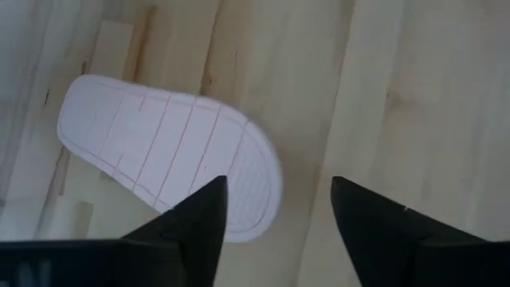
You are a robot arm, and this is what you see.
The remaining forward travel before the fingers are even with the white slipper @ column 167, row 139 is 10.0 cm.
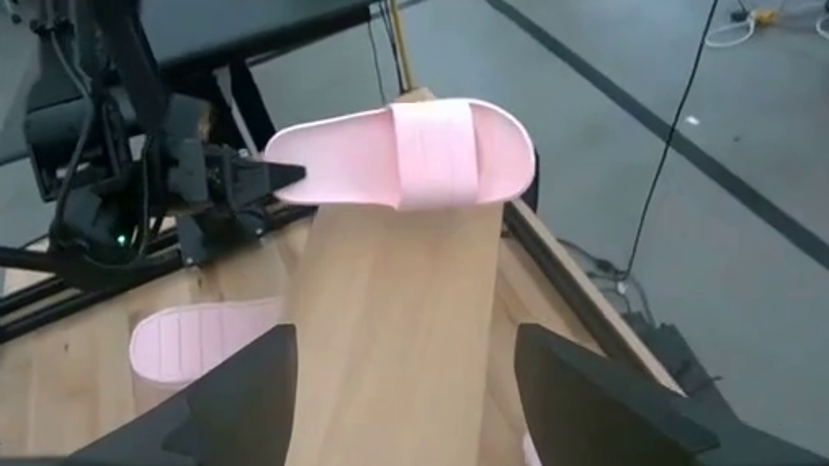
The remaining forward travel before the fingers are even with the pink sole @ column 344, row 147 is 41.4 cm.
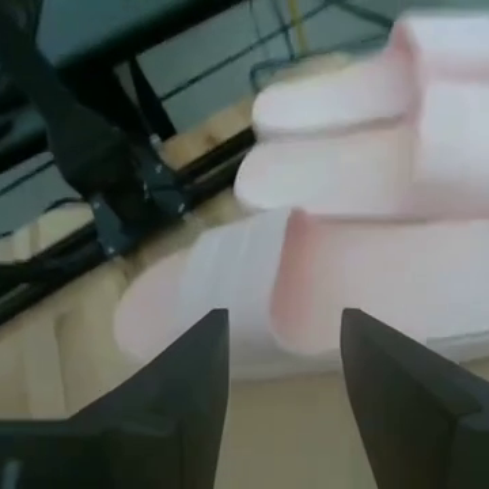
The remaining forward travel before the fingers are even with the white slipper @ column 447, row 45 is 23.6 cm.
